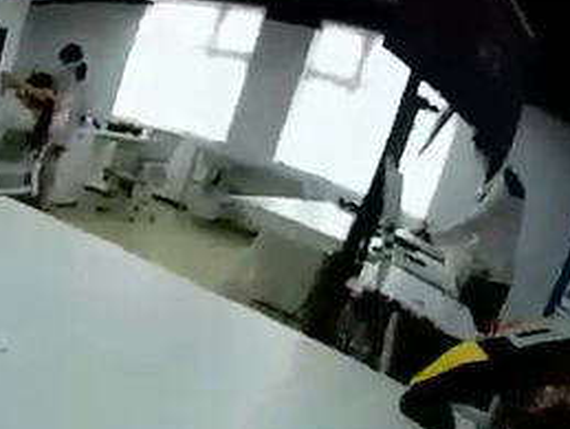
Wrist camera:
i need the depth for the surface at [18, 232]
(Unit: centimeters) The depth is 83 centimeters.
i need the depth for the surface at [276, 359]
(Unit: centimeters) The depth is 67 centimeters.
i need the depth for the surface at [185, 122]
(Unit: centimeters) The depth is 541 centimeters.
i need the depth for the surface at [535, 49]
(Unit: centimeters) The depth is 106 centimeters.
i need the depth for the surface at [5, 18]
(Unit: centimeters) The depth is 546 centimeters.
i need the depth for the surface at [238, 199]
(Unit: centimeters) The depth is 238 centimeters.
